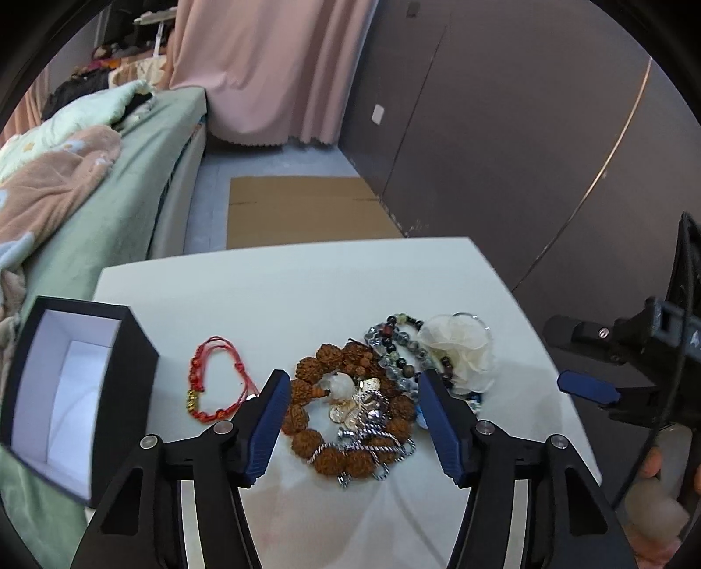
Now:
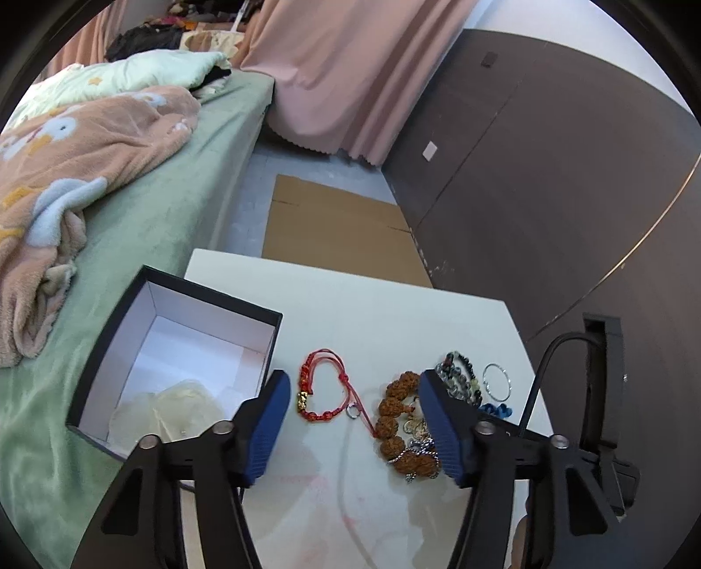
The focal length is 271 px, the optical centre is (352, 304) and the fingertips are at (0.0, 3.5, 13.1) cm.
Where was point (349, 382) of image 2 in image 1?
[245, 371]
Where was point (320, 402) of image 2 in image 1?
[213, 398]
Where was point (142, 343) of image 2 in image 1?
[61, 369]
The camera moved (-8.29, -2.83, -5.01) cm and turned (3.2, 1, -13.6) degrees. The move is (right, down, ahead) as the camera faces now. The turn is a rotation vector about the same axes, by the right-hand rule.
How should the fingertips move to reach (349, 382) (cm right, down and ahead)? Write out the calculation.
In image 1: (245, 371)
Lens distortion: small
Without the rotation = (245, 371) rotated by (-3.2, -1, 13.6) degrees = (223, 359)
Disparity in x = 223 - 349 = -126 px
Pixels from centre = 223 - 352 = -129 px
Depth = (focal length · move right - pixels from centre · move ahead) / disparity = (271 · (-8.29) - (-129) · (-5.01)) / (-126) = (-2246.59 - 646.29) / (-126) = -2892.88 / (-126) = 23.0 cm
Right of the camera ≈ -0.3 cm
Down from the camera ≈ 6.9 cm
From the fingertips = (right, down, depth) - fingertips = (-0.3, 6.9, 23.0) - (0.0, 3.5, 13.1) = (-0.3, 3.4, 9.9) cm
Between the fingers? no
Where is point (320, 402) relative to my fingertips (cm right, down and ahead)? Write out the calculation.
In image 1: (213, 398)
Lens distortion: too large to triangulate
Depth by eye ≈ 20.0 cm
Right of the camera ≈ -2.5 cm
Down from the camera ≈ 7.6 cm
From the fingertips = (right, down, depth) - fingertips = (-2.5, 7.6, 20.0) - (0.0, 3.5, 13.1) = (-2.5, 4.1, 6.9) cm
Between the fingers? no
